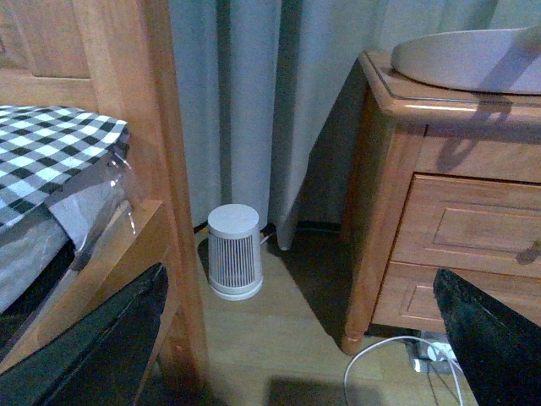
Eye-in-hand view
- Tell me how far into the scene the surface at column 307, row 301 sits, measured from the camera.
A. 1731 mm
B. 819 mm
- B.
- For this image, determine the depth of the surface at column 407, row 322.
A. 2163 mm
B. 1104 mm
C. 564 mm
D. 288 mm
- C.
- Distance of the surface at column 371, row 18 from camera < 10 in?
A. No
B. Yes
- A.
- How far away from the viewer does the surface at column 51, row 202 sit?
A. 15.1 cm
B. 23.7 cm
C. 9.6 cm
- B.
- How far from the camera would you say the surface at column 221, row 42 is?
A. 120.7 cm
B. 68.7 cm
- B.
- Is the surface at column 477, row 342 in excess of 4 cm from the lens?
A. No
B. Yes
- B.
